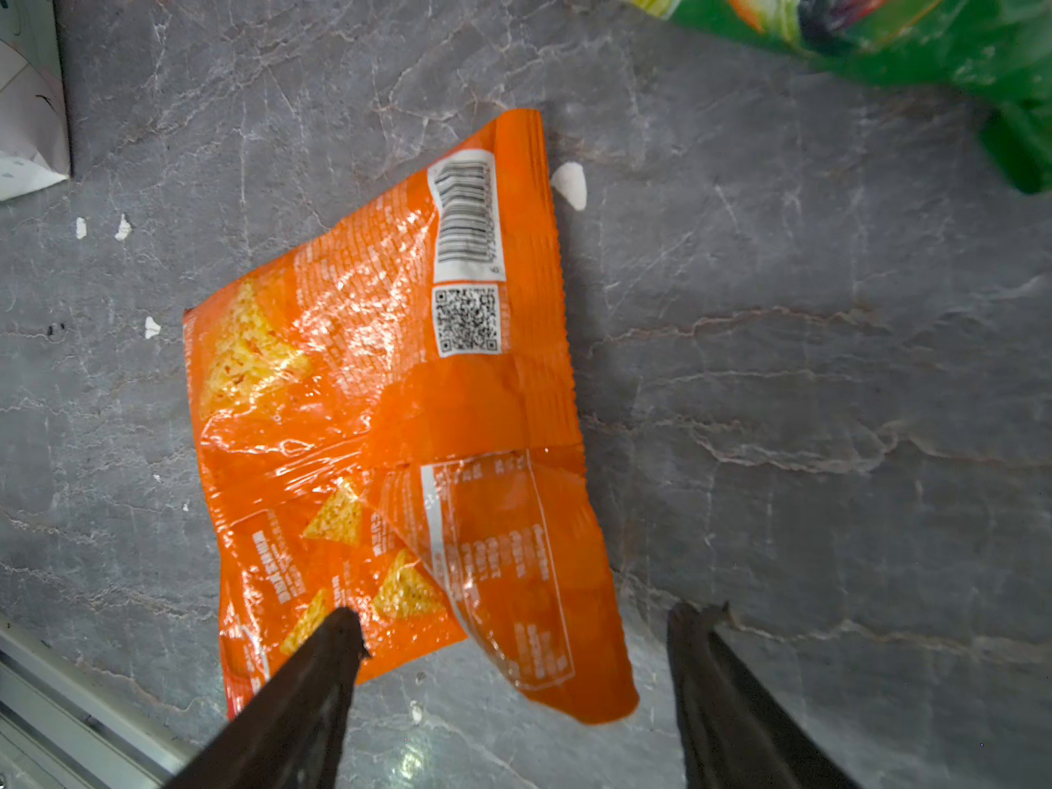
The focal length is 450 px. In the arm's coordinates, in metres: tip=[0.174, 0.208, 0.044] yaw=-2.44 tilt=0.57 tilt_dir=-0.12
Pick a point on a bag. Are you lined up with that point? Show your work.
Bag: at (1033, 56)
Spot straight below the gripper: (504, 633)
Offset right in the image ≈ 0.086 m
Offset up in the image ≈ 0.102 m
Image right, in the arm's axes = (cos(yaw), sin(yaw)) = (cos(-2.44), sin(-2.44)) = (-0.764, -0.645)
Image up, in the arm's axes = (-sin(yaw), cos(yaw)) = (0.645, -0.764)
Move = offset right × image right + offset up × image up = 0.086 × (-0.764, -0.645) + 0.102 × (0.645, -0.764) = (0.000, -0.133) m
New position = tip + move = (0.174, 0.208) + (0.000, -0.133) = (0.174, 0.075) m
Distance to move = √(0.000² + (-0.133)²) = 0.133 m
Lined up (within 0.02 m)? 0.133 ≥ 0.02, so no
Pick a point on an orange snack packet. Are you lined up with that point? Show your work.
Orange snack packet: at (389, 445)
Spot straight below the gripper: (504, 633)
Offset right in the image ≈ -0.034 m
Offset up in the image ≈ 0.034 m
Image right, in the arm's axes = (cos(yaw), sin(yaw)) = (cos(-2.44), sin(-2.44)) = (-0.764, -0.645)
Image up, in the arm's axes = (-sin(yaw), cos(yaw)) = (0.645, -0.764)
Move = offset right × image right + offset up × image up = -0.034 × (-0.764, -0.645) + 0.034 × (0.645, -0.764) = (0.048, -0.004) m
New position = tip + move = (0.174, 0.208) + (0.048, -0.004) = (0.222, 0.204) m
Distance to move = √(0.048² + (-0.004)²) = 0.048 m
Lined up (within 0.02 m)? 0.048 ≥ 0.02, so no
